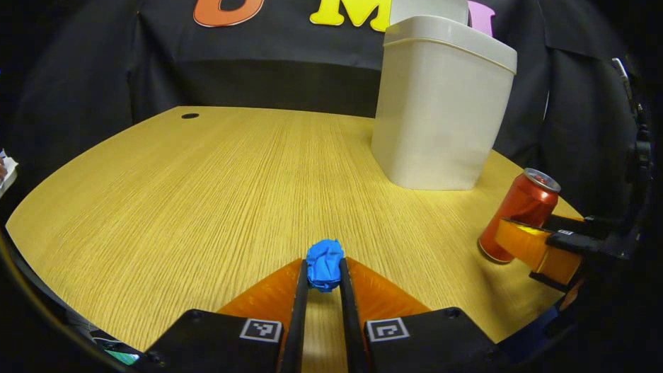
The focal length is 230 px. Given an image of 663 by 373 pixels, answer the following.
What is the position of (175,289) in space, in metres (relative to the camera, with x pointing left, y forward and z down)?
(0.123, 0.131, 0.097)

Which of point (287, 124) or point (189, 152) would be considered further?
point (287, 124)

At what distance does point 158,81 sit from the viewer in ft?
1.697

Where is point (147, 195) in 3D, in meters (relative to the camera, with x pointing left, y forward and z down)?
(0.227, 0.212, 0.018)

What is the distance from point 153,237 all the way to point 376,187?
28.0 cm

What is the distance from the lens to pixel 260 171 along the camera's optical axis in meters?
0.307

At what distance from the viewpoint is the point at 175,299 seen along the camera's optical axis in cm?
12.3

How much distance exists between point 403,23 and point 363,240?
31.6 cm

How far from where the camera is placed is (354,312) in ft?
0.288

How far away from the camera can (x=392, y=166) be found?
0.313m

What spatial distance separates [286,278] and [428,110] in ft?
0.831

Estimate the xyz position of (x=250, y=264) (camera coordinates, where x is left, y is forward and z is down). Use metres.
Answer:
(0.068, 0.174, 0.076)

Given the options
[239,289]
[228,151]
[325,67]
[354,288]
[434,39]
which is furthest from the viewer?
[325,67]

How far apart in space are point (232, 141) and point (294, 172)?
17.0cm

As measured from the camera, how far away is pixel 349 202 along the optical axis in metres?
0.272

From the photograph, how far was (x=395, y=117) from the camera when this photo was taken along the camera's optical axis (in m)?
0.290

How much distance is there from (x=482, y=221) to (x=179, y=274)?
0.353m

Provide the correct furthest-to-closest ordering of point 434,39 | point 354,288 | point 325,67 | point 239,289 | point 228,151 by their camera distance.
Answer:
point 325,67
point 228,151
point 434,39
point 239,289
point 354,288

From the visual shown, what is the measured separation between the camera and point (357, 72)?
60.0 cm

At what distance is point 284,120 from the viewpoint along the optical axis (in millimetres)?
539

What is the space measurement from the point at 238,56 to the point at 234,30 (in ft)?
0.354

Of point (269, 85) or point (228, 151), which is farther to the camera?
point (269, 85)
